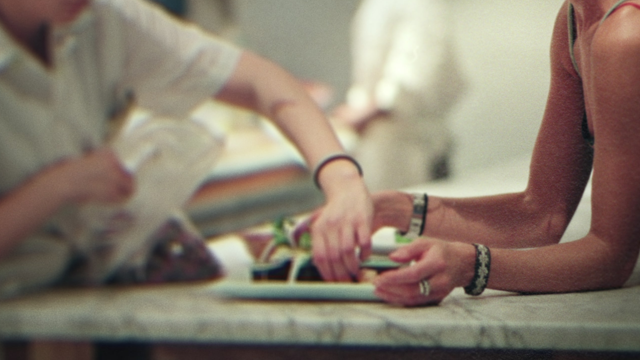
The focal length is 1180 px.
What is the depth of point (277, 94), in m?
1.946
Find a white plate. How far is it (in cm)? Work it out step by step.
Pixel: (295, 291)
Endpoints: (211, 287), (381, 300)
Size in the image = sqrt((381 - 211)^2 + (300 - 287)^2) = 170 px
True size: about 28.0 cm
Depth = focal length * true size / size in the image = 1180 * 28.0 / 170 = 194.4 cm
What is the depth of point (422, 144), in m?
1.930
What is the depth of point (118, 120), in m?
1.898
